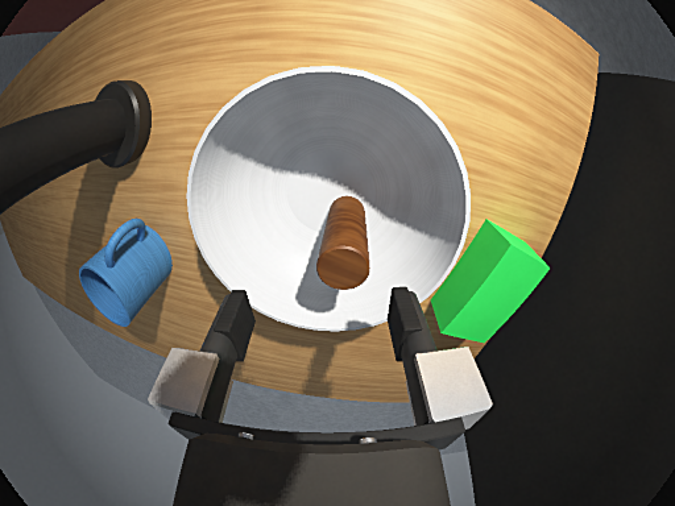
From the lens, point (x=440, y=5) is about 108 mm away.
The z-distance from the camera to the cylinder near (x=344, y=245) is 127 mm.
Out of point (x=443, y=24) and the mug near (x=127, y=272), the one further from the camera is the mug near (x=127, y=272).
